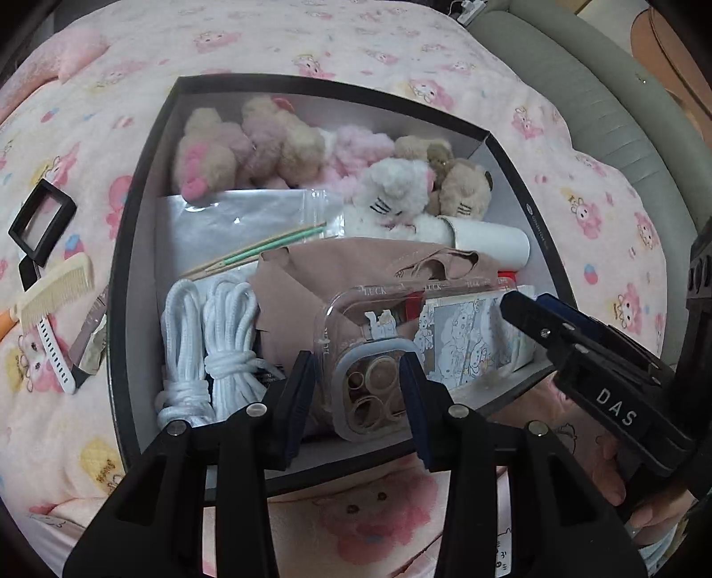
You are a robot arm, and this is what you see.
| true distance the point at <356, 239> to the point at <149, 303> (mm) | 119 |
| true distance the point at <451, 355> to the point at <285, 323> (mm) | 96 |
| true distance the point at <224, 493> to the point at <352, 271> (mm) | 124 |
| distance camera to the point at <149, 303> (mm) | 108 |
| lens-to-point at <352, 271> distance (mm) | 151 |
| the point at <356, 239> z distance from camera (mm) | 155 |
| farther from camera (the point at <285, 323> vs the point at <357, 119>) | point at <357, 119> |
| depth of the point at <224, 493> (mm) | 45 |
